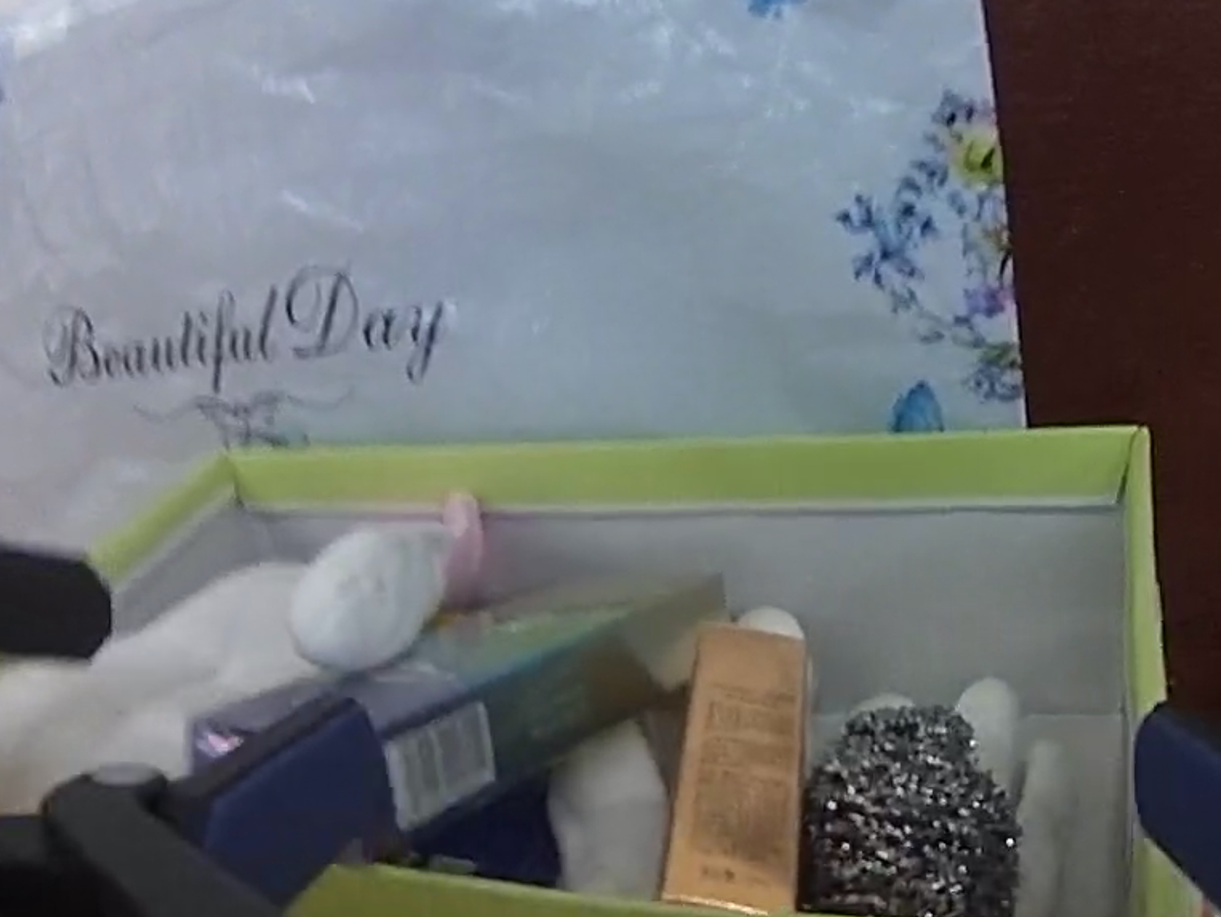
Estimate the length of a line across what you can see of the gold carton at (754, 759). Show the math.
Actual span ≈ 2.5 cm
Edges: (676, 754), (804, 763)
Apparent span = √((804 - 676)² + (763 - 754)²) = 128 px
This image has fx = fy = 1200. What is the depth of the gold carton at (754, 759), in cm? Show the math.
Depth = focal length × actual span / apparent span = 1200 × 2.5 / 128 = 23.4 cm
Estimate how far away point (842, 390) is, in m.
0.31
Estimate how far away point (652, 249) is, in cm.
30.5
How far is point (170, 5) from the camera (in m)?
0.31
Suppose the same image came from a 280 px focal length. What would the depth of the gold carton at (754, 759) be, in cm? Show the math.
Depth = focal length × actual span / apparent span = 280 × 2.5 / 128 = 5.5 cm
